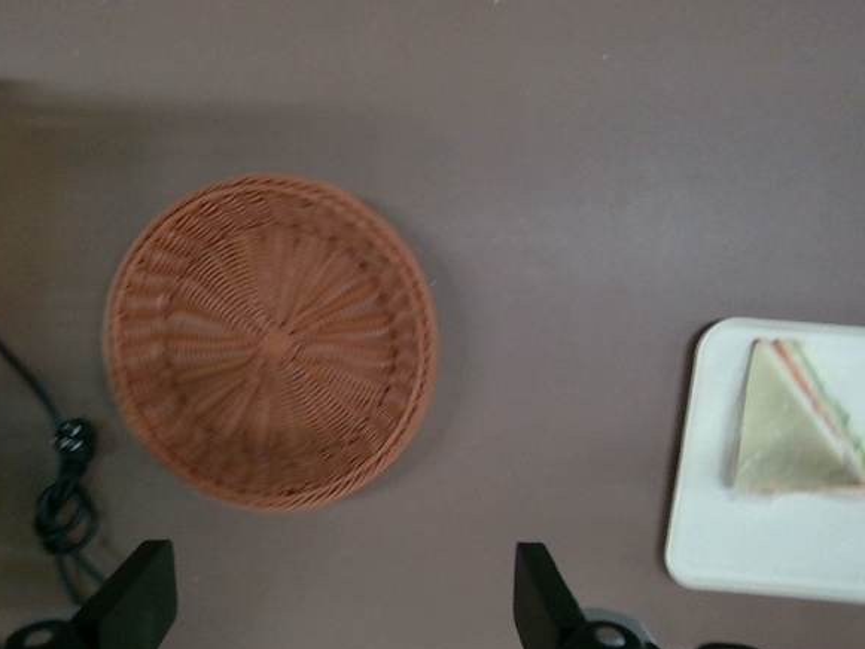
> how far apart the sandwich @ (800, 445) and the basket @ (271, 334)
Approximately 51.3 centimeters
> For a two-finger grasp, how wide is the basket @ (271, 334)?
Approximately 29.1 centimeters
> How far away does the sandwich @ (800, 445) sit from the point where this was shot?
Approximately 54.7 centimeters
